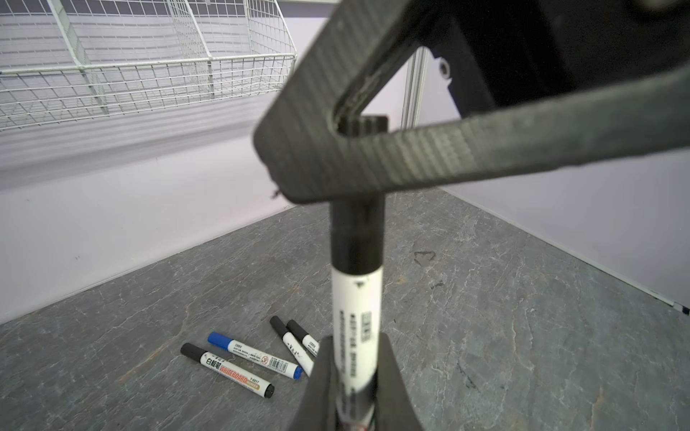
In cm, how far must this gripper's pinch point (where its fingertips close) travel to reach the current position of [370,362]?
2.7

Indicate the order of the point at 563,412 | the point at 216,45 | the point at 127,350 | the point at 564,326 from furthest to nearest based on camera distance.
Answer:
the point at 216,45
the point at 564,326
the point at 127,350
the point at 563,412

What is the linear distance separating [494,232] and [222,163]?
0.58 meters

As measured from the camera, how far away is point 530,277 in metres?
0.43

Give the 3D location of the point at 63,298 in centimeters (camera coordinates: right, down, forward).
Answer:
(-46.4, 13.0, 39.2)

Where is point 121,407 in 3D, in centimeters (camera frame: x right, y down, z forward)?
(-26.3, 21.0, 27.8)

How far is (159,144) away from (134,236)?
0.17 metres

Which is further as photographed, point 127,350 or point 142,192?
point 142,192

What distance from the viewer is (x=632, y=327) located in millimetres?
357

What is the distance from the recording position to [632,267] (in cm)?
44.9

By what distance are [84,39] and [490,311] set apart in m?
0.66

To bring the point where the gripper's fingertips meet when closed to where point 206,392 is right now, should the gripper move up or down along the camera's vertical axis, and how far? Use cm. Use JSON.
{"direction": "down", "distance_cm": 15.1}

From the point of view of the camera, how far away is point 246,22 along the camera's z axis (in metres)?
0.40

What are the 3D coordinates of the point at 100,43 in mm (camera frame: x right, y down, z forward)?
(-326, -206, 317)

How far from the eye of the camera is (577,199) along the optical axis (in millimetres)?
485

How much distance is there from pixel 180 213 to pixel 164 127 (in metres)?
0.15

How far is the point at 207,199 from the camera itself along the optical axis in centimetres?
49.0

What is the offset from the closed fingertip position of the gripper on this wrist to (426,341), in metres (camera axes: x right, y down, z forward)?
(0.108, 0.118, 0.246)

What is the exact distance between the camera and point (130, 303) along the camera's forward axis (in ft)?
1.25

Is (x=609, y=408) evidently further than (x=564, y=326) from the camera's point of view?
No

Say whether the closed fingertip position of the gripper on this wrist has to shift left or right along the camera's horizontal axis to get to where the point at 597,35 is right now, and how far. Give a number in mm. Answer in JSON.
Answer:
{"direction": "right", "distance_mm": 42}

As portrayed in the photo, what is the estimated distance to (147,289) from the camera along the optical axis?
403 mm

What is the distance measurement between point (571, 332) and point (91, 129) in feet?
2.47

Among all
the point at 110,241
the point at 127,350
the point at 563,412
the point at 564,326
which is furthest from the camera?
the point at 110,241

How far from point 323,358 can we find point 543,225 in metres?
0.63

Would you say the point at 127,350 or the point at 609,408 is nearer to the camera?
the point at 609,408

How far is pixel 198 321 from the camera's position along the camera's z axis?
1.180 feet
